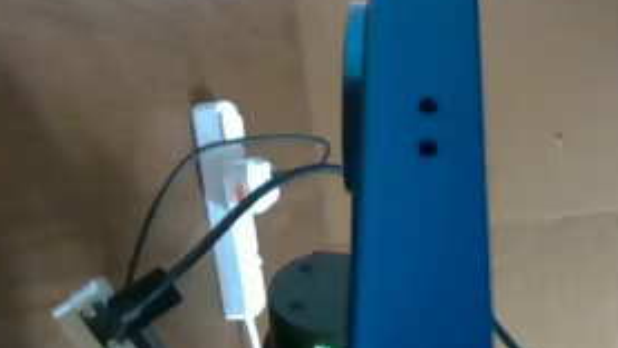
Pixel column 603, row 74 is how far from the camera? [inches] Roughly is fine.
It's roughly 38 in from the lens.
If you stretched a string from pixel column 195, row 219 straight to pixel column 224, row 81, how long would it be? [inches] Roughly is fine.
My estimate is 7 in.
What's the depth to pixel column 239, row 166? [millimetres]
About 671 mm.
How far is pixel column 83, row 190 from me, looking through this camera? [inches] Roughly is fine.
The depth is 20 in.
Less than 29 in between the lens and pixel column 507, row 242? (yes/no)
No
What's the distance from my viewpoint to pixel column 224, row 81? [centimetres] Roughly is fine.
About 79 cm.
